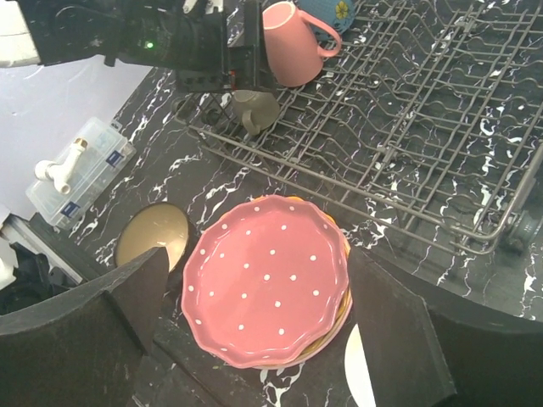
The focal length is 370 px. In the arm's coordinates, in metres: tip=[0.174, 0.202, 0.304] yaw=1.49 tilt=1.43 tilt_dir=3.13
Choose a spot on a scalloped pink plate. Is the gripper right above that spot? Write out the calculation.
Scalloped pink plate: at (266, 280)
Where the gripper would land: (370, 357)
Error right in the image ≈ -0.094 m
Error up in the image ≈ 0.082 m
Image right, in the arm's axes = (cos(yaw), sin(yaw)) = (cos(1.49), sin(1.49)) = (0.081, 0.997)
Image up, in the arm's axes = (-sin(yaw), cos(yaw)) = (-0.997, 0.081)
Move = error right × image right + error up × image up = -0.094 × (0.081, 0.997) + 0.082 × (-0.997, 0.081) = (-0.089, -0.087) m
Goal = tip + move = (0.174, 0.202) + (-0.089, -0.087) = (0.085, 0.115) m
Distance to move = √((-0.089)² + (-0.087)²) = 0.124 m
Lined up (within 0.02 m)? 0.124 ≥ 0.02, so no
